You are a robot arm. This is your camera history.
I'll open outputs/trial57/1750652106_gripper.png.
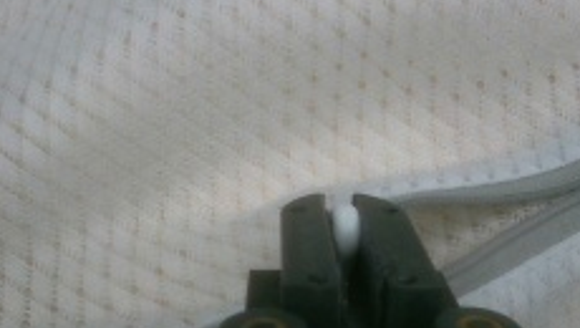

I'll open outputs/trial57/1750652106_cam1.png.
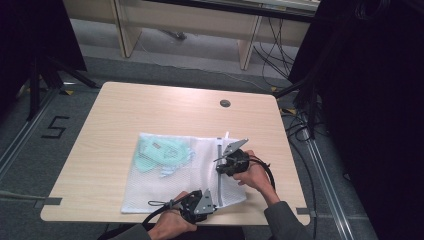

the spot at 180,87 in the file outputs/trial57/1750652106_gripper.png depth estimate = 6 inches
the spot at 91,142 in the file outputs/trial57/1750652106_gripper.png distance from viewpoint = 5 inches
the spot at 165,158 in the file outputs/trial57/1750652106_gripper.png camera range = 5 inches
